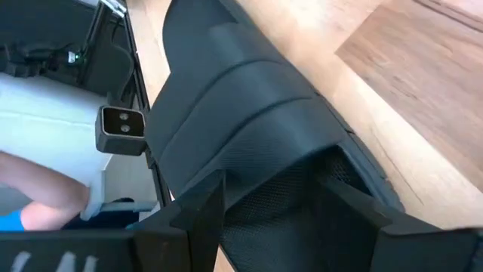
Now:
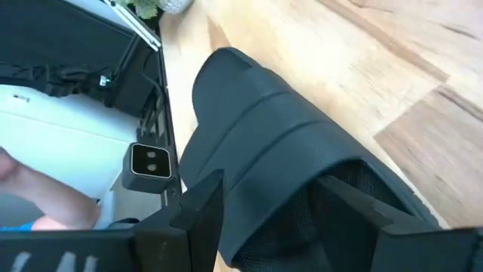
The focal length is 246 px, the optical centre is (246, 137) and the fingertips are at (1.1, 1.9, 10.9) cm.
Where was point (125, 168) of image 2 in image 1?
[97, 132]
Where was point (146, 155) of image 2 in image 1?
[118, 117]
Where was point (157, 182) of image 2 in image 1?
[133, 143]
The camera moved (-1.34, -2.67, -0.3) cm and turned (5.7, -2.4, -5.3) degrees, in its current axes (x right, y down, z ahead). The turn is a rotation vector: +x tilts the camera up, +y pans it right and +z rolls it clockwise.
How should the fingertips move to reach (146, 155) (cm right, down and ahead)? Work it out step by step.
In image 1: (118, 117)
Lens distortion: small
Corrected for the turn = (118, 117) rotated by (-5.7, 2.4, 5.3) degrees = (133, 131)
Shift in y = 131 - 155 = -24 px
Pixels from centre = 131 - 137 = -6 px
Depth = (focal length * move down - pixels from centre * move ahead) / shift = (246 * (-2.67) - (-6) * (-0.3)) / (-24) = (-656.82 - 1.8) / (-24) = -658.62 / (-24) = 27.4 cm
Right of the camera = (x - centre x) * depth / focal length = (146 - 246) * 27.4 / 246 = -11.1 cm
Down from the camera = (y - centre y) * depth / focal length = (155 - 137) * 27.4 / 246 = 2.0 cm
From the fingertips = (right, down, depth) - fingertips = (-11.1, 2.0, 27.4) - (1.1, 1.9, 10.9) = (-12.2, 0.1, 16.5) cm
If I closed now, would that point be between the fingertips? no
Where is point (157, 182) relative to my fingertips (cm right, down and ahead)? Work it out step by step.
In image 1: (133, 143)
Lens distortion: small
Corrected for the turn = (133, 143) rotated by (-5.7, 2.4, 5.3) degrees = (143, 157)
Shift in y = 157 - 182 = -25 px
Pixels from centre = 157 - 137 = 20 px
Depth = (focal length * move down - pixels from centre * move ahead) / shift = (246 * (-2.67) - 20 * (-0.3)) / (-25) = (-656.82 - (-6)) / (-25) = -650.82 / (-25) = 26.0 cm
Right of the camera = (x - centre x) * depth / focal length = (157 - 246) * 26.0 / 246 = -9.4 cm
Down from the camera = (y - centre y) * depth / focal length = (182 - 137) * 26.0 / 246 = 4.8 cm
From the fingertips = (right, down, depth) - fingertips = (-9.4, 4.8, 26.0) - (1.1, 1.9, 10.9) = (-10.5, 2.9, 15.1) cm
If I closed now, would that point be between the fingertips? no
